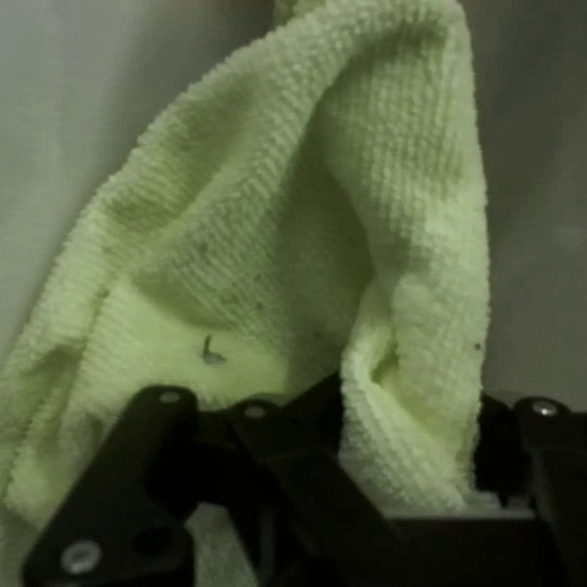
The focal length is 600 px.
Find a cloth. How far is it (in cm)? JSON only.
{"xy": [280, 239], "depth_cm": 12.8}
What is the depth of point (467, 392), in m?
0.126
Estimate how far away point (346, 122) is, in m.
0.118
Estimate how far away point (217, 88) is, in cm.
11.5
